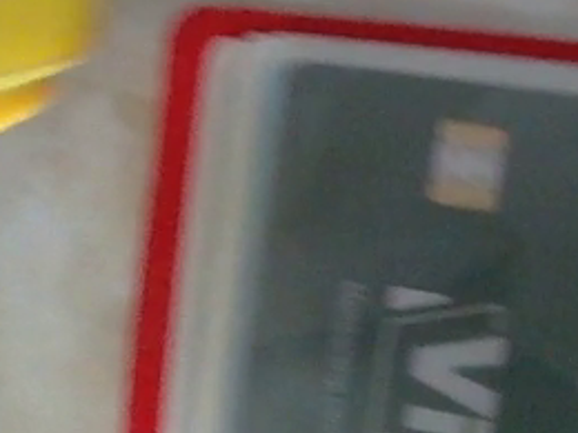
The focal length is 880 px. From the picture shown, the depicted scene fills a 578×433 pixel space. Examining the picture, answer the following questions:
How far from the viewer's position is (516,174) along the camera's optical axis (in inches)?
4.94

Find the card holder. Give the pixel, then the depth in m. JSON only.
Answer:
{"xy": [156, 278], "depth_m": 0.147}

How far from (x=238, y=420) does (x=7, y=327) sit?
46 mm

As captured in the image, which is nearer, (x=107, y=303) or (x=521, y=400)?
(x=521, y=400)

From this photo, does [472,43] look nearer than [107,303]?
Yes

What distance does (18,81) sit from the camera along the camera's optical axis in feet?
0.228

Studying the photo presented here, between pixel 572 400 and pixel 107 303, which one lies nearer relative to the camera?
pixel 572 400

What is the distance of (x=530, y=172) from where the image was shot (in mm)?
125

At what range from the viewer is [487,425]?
0.413 ft

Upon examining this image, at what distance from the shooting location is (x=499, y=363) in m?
0.125

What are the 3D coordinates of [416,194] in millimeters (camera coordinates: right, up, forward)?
(19, 3, 130)

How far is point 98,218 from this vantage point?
0.498 feet

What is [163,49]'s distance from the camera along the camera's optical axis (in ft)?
0.485

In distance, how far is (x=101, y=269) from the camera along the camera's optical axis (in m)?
0.151

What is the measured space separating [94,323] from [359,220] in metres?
0.050

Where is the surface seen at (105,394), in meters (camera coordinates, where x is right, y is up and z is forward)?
(-0.031, -0.030, 0.151)

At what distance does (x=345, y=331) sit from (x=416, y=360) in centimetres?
1.2

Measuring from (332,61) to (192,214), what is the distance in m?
0.034
